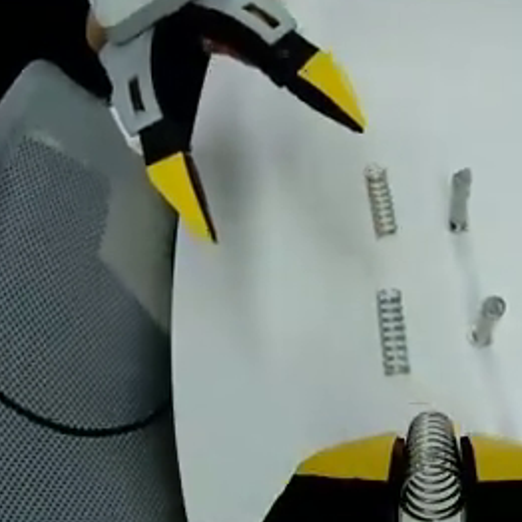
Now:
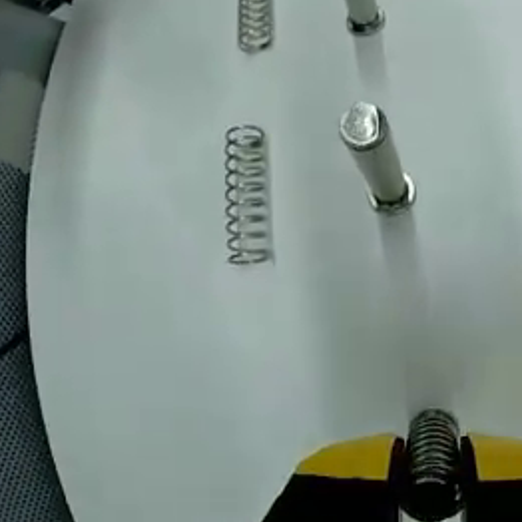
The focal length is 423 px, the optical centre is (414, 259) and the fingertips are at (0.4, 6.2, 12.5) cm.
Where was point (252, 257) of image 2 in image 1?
[398, 371]
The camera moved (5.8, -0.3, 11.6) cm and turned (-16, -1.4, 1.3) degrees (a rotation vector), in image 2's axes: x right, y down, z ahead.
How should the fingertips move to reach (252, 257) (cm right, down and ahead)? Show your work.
In image 1: (398, 371)
Lens distortion: small
Corrected for the turn = (398, 371) rotated by (16, 1.4, -1.3) degrees = (410, 251)
Parallax in x = 410 - 252 = 158 px
Pixels from centre = 410 - 414 = -4 px
Depth = (focal length * move right - pixels from centre * move ahead) / parallax = (423 * 5.8 - (-4) * 11.6) / 158 = (2453.4 - (-46.4)) / 158 = 2499.8 / 158 = 15.8 cm
Right of the camera: about -6.4 cm
Down from the camera: about -0.1 cm
Offset = (right, down, depth) - fingertips = (-6.4, -0.1, 15.8) - (0.4, 6.2, 12.5) = (-6.8, -6.3, 3.3) cm
Is that point where the fingertips would close? no
